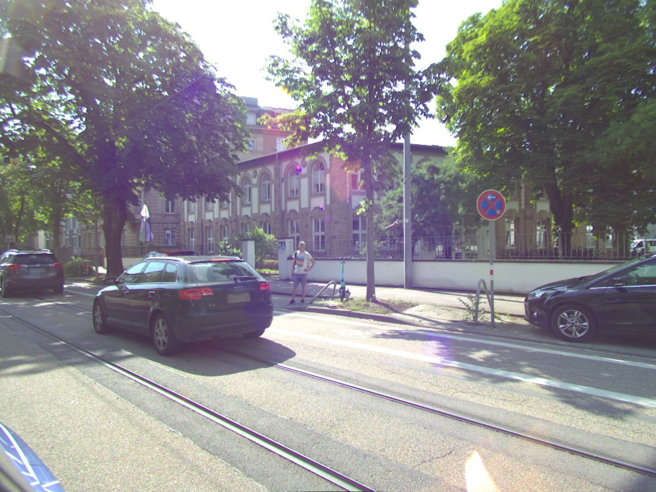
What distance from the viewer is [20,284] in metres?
14.2

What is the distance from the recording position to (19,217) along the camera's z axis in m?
43.9

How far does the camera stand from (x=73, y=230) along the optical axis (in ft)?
209

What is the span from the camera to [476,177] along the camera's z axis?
19.4m

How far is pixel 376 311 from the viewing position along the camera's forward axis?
960 centimetres

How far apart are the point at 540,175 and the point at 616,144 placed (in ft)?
10.7

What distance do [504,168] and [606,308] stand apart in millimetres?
14518

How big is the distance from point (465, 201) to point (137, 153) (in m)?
15.9

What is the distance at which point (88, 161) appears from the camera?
23.5 meters

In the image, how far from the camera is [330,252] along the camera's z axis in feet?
82.8

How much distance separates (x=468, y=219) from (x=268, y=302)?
15.0 meters

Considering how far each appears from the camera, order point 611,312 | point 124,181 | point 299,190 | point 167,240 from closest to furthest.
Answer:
point 611,312, point 124,181, point 299,190, point 167,240

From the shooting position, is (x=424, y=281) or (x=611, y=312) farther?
(x=424, y=281)

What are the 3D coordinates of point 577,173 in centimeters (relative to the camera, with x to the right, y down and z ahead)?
(1096, -311, 1762)

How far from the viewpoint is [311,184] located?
88.1ft

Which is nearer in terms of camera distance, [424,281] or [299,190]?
[424,281]

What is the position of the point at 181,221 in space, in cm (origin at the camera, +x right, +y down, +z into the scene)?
(-1367, -226, 3877)

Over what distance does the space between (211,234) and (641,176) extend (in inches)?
1186

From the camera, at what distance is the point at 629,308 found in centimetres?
606

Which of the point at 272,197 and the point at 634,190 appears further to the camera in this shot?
the point at 272,197

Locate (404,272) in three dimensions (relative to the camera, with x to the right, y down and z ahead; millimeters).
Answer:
(2733, 930, 14431)

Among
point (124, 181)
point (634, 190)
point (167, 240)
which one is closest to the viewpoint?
point (634, 190)

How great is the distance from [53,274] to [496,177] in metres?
18.9
